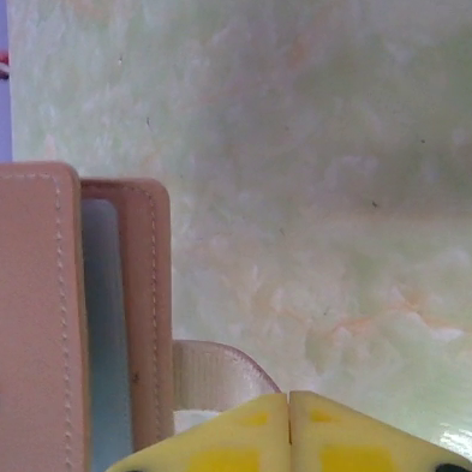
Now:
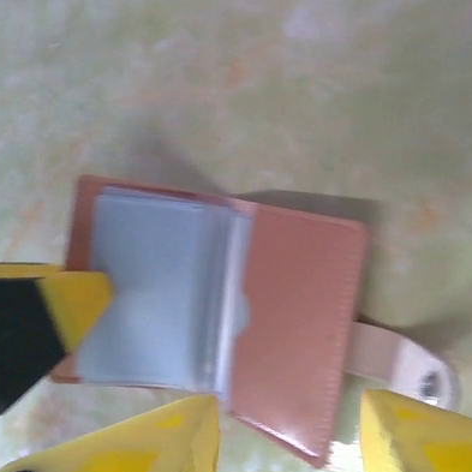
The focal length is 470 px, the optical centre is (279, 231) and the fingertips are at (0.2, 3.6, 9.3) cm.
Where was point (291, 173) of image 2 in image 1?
[375, 154]
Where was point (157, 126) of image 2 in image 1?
[223, 126]
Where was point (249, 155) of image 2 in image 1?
[323, 141]
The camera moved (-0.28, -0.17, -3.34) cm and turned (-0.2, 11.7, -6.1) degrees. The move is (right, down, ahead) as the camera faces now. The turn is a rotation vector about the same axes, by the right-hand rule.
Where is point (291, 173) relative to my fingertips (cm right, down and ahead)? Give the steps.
Same point in image 1: (375, 154)
Lens distortion: small
Without the rotation = (375, 154) rotated by (0.2, -11.7, 6.1) degrees = (285, 159)
Disparity in y = 159 - 173 = -14 px
Pixels from centre = 159 - 231 = -72 px
Depth = (focal length * move down - pixels from centre * move ahead) / disparity = (470 * (-0.17) - (-72) * (-3.34)) / (-14) = (-79.9 - 240.48) / (-14) = -320.38 / (-14) = 22.9 cm
Right of the camera = (x - centre x) * depth / focal length = (291 - 279) * 22.9 / 470 = 0.6 cm
Down from the camera = (y - centre y) * depth / focal length = (173 - 231) * 22.9 / 470 = -2.8 cm
From the fingertips = (right, down, depth) - fingertips = (0.6, -2.8, 22.9) - (0.2, 3.6, 9.3) = (0.4, -6.4, 13.6) cm
Between the fingers? no
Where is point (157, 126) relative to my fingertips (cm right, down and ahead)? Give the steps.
Same point in image 1: (223, 126)
Lens distortion: small
Without the rotation = (223, 126) rotated by (0.2, -11.7, 6.1) degrees = (134, 109)
Disparity in x = 134 - 157 = -23 px
Pixels from centre = 134 - 279 = -145 px
Depth = (focal length * move right - pixels from centre * move ahead) / disparity = (470 * (-0.28) - (-145) * (-3.34)) / (-23) = (-131.6 - 484.3) / (-23) = -615.9 / (-23) = 26.8 cm
Right of the camera = (x - centre x) * depth / focal length = (157 - 279) * 26.8 / 470 = -7.0 cm
Down from the camera = (y - centre y) * depth / focal length = (126 - 231) * 26.8 / 470 = -6.0 cm
From the fingertips = (right, down, depth) - fingertips = (-7.0, -6.0, 26.8) - (0.2, 3.6, 9.3) = (-7.2, -9.6, 17.5) cm
Between the fingers? no
